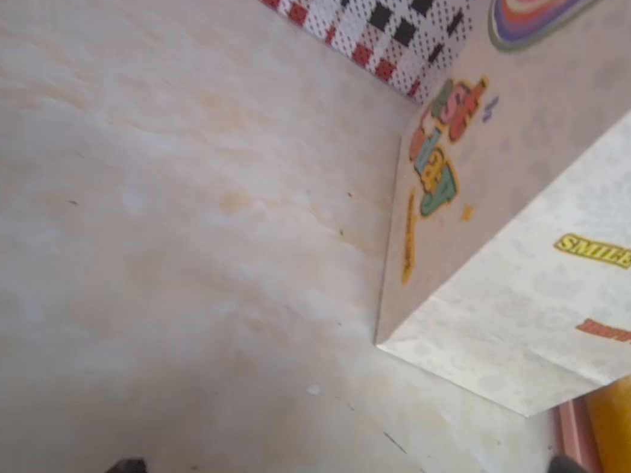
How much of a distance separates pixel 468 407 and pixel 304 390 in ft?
0.328

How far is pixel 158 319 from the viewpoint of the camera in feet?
0.613

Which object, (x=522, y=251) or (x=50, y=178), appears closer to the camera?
(x=522, y=251)

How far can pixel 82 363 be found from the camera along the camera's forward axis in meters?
0.165

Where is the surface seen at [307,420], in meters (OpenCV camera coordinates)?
(-0.003, 0.079, 0.184)

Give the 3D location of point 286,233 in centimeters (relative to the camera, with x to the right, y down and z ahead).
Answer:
(-1.6, -0.1, 24.7)

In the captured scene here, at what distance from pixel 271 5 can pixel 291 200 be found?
0.284m

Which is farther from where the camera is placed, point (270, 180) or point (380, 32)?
point (380, 32)

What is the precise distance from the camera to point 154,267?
0.661 feet

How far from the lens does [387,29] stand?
0.440 metres

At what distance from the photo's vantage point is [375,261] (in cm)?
26.2

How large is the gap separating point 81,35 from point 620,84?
0.988ft

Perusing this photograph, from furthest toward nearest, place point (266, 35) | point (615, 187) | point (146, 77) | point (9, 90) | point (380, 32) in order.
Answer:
point (380, 32), point (266, 35), point (146, 77), point (9, 90), point (615, 187)

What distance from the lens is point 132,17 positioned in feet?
1.026

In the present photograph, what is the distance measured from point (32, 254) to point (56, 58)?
0.135 metres

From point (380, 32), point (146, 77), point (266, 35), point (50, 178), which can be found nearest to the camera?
point (50, 178)

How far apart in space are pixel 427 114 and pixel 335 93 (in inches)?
4.56

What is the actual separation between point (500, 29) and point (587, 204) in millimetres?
114

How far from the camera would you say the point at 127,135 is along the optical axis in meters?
0.244

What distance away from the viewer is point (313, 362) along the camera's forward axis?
20.3 centimetres

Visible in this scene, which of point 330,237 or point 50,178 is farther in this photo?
point 330,237

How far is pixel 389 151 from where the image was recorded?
0.348 metres

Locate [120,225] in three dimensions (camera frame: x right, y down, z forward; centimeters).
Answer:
(-9.5, -0.5, 20.8)
